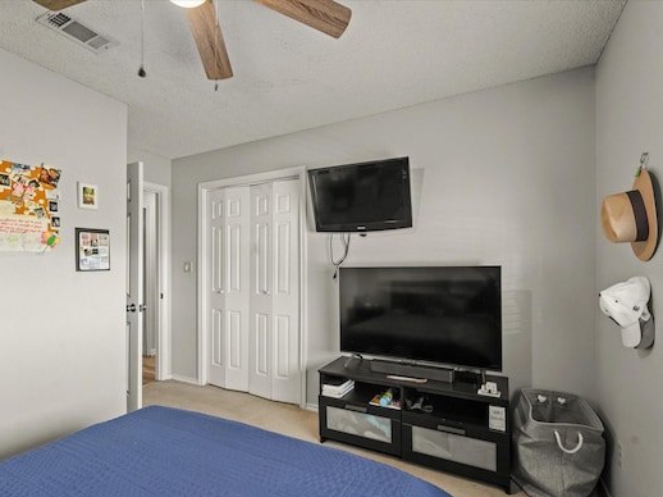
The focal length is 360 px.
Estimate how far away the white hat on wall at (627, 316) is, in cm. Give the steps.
Opposite edges: (634, 276), (634, 349)
Physical size ≈ 30.3 cm
Apparent size = 349 - 276 = 73 px
Distance from the camera = focal length · physical size / apparent size = 360 · 30.3 / 73 = 149.4 cm
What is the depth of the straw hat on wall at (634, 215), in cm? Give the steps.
Opposite edges: (643, 168), (643, 261)
Physical size ≈ 38.5 cm
Apparent size = 261 - 168 = 93 px
Distance from the camera = focal length · physical size / apparent size = 360 · 38.5 / 93 = 149.0 cm
